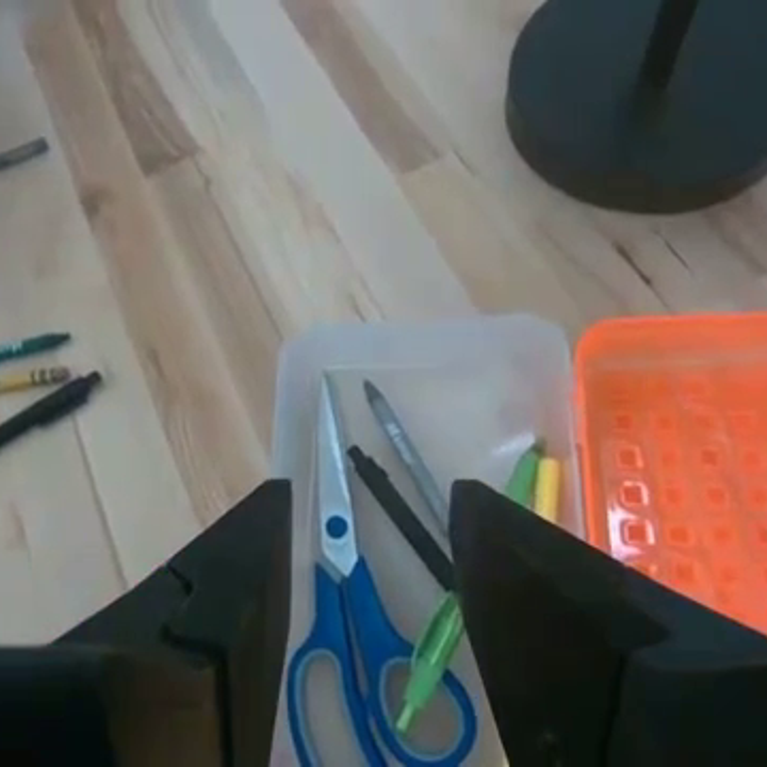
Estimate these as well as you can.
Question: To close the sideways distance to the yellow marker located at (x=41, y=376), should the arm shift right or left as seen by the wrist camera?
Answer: left

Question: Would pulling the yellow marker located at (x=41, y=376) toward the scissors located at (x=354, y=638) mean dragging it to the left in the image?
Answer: no

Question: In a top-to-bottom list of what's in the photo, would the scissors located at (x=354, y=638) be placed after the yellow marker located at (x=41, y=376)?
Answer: yes

